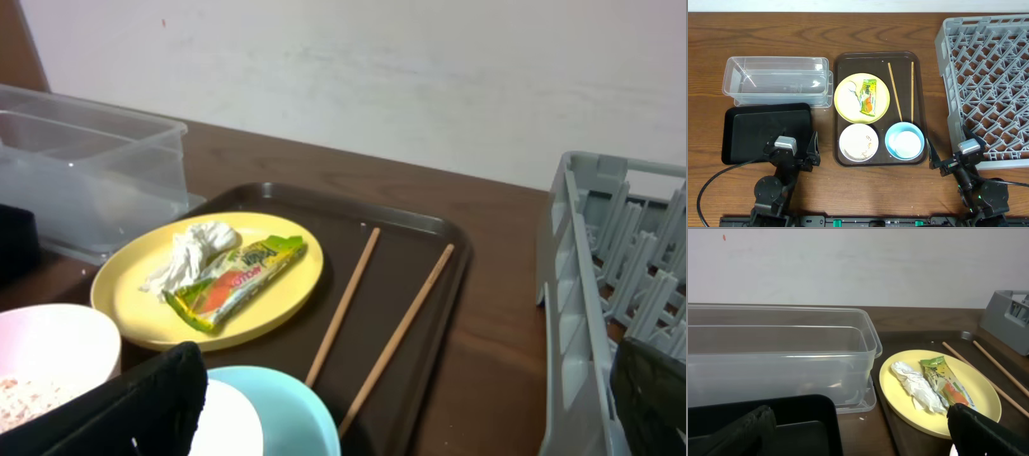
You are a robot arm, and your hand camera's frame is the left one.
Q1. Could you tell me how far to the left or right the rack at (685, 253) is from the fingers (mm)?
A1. Right 271 mm

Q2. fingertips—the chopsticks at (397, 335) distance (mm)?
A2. 234 mm

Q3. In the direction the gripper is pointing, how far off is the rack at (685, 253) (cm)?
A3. 27.5 cm

